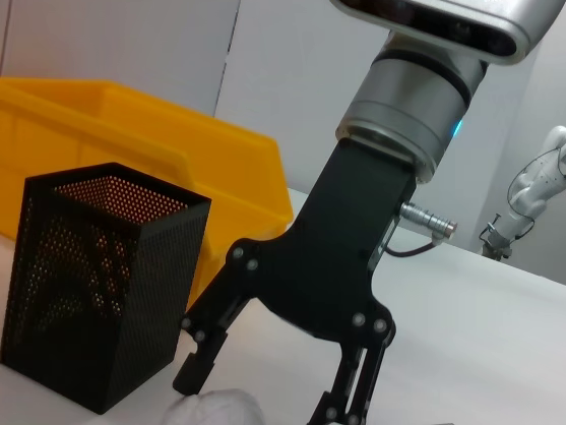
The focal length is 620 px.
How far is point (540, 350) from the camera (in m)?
0.560
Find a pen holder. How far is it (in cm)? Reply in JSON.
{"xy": [109, 239], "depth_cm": 30.6}
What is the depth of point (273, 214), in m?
0.527
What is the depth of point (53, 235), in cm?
31.6
